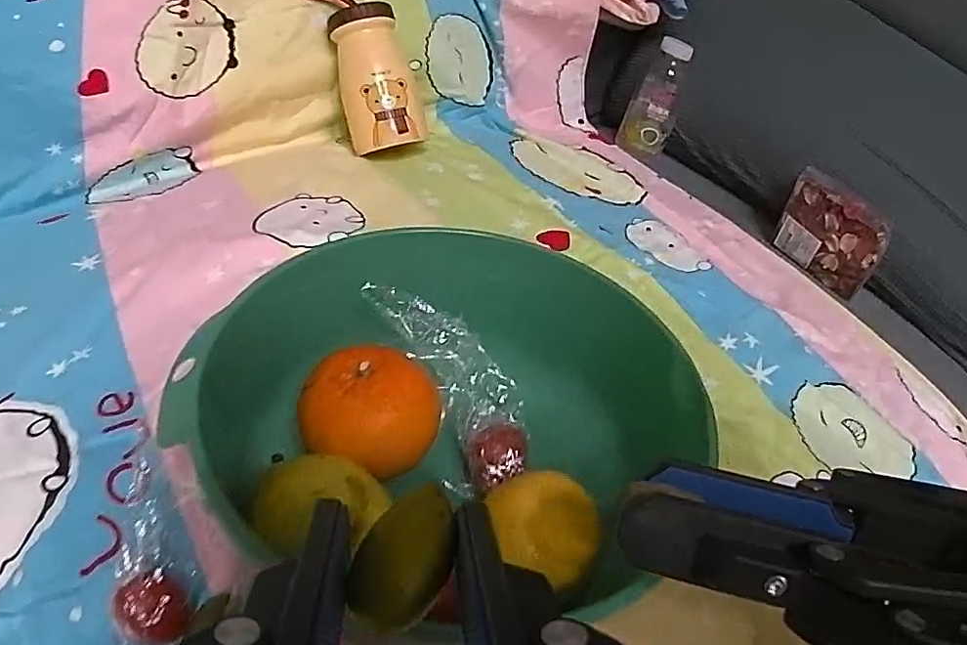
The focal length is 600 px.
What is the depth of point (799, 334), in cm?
43.1
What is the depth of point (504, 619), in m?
0.083
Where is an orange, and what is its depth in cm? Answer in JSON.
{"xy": [370, 408], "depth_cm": 25.1}
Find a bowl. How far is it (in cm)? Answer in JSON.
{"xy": [642, 357], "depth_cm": 26.6}
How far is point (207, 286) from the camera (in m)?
0.360
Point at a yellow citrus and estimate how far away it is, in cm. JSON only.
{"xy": [549, 525], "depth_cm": 21.4}
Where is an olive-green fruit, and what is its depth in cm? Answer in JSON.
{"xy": [402, 567], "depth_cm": 10.6}
